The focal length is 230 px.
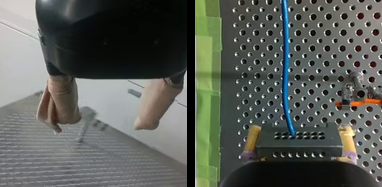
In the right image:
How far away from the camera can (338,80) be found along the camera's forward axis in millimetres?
320

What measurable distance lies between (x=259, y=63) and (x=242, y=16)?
68 millimetres

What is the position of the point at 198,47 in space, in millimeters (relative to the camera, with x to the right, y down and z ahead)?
(-134, -68, 359)

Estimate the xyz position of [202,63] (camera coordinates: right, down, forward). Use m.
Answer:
(-0.130, -0.045, 0.362)

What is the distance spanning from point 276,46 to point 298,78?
0.054 metres

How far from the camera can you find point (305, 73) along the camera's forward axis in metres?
0.327

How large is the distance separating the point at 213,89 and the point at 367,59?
230 millimetres

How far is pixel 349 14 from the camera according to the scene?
0.301 metres

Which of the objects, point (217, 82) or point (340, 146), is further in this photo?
point (217, 82)

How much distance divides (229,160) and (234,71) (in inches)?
5.67

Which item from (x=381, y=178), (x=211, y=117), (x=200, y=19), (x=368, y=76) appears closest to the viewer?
(x=368, y=76)

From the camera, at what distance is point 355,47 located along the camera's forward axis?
31.0cm

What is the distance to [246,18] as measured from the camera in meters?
0.334

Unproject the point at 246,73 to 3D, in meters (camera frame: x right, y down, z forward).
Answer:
(-0.061, -0.029, 0.350)

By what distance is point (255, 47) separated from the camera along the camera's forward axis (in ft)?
1.117

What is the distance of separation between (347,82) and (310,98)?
56 millimetres

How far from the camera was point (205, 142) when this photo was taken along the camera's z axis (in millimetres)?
385

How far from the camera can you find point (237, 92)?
35.6 cm

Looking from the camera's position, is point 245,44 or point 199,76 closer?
point 245,44

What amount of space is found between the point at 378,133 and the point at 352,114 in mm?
43

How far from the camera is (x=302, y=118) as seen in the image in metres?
0.338

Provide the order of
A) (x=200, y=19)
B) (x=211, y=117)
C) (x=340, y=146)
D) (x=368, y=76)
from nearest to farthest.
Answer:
1. (x=340, y=146)
2. (x=368, y=76)
3. (x=200, y=19)
4. (x=211, y=117)

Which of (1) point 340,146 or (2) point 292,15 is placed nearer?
(1) point 340,146
